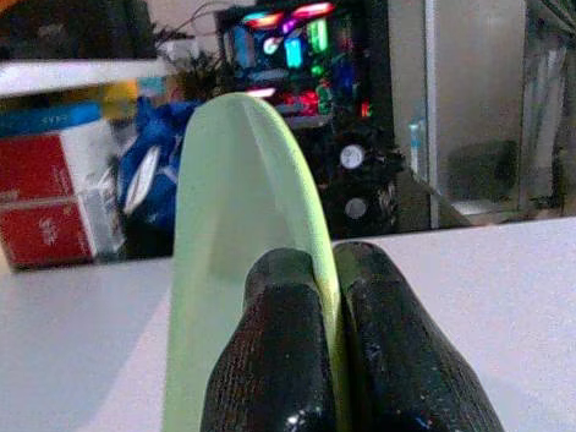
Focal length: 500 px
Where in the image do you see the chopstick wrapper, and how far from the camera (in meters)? No chopstick wrapper in view, so I can't say.
Where in the image do you see a pale green plate, and how far from the camera (in meters)? x=241, y=245, 0.175 meters
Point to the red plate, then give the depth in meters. I'd need a view that shows the red plate, and this one doesn't.
